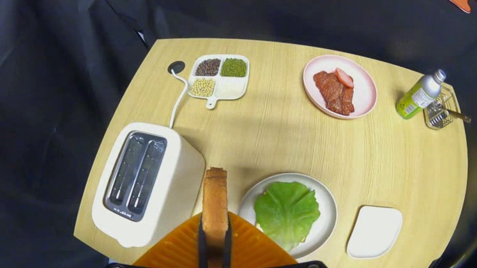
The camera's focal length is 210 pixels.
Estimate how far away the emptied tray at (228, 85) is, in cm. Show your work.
Actual span: about 15.9 cm
Opposite edges: (188, 81), (248, 81)
Span in the image = 248 - 188 = 60 px
Depth = focal length * actual span / span in the image = 210 * 15.9 / 60 = 55.6 cm
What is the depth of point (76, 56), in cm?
70.1
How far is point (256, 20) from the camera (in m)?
0.61
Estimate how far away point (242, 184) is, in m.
0.41
